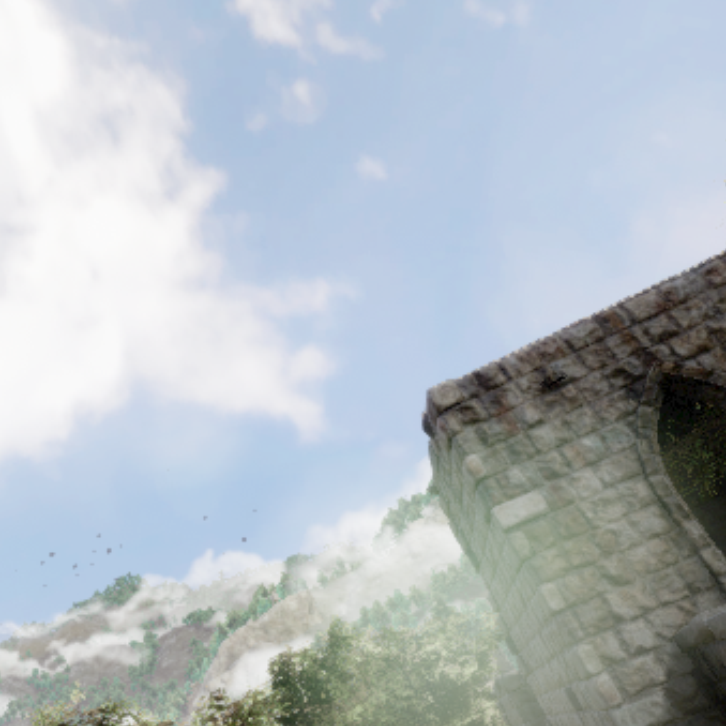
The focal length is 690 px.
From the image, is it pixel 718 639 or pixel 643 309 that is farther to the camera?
pixel 643 309

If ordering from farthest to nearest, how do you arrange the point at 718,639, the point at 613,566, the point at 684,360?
the point at 684,360
the point at 613,566
the point at 718,639

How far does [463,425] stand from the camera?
35.0 ft

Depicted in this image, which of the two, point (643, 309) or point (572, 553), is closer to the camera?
point (572, 553)

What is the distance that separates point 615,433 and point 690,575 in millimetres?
2131

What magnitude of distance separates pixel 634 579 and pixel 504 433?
2.63m

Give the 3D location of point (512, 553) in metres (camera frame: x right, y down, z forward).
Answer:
(2.05, 2.77, 9.77)

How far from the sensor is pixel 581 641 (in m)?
8.97

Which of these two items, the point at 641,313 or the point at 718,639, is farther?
the point at 641,313

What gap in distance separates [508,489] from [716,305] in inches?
162

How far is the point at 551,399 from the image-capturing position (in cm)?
1073

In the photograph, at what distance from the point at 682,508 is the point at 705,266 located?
3.89m

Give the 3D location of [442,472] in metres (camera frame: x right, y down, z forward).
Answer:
(1.37, 2.13, 12.80)

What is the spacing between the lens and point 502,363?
11.1m

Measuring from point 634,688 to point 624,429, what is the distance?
11.6 feet

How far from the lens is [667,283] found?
11.5 metres

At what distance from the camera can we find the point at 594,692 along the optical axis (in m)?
8.84

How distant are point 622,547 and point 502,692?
40.3ft

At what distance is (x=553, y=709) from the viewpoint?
495 inches

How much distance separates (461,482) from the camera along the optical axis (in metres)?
11.5

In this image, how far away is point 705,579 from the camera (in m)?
9.25

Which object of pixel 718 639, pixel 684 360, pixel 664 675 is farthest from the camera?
pixel 684 360

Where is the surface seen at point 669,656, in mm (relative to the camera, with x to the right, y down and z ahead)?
(3775, 3766, 8799)
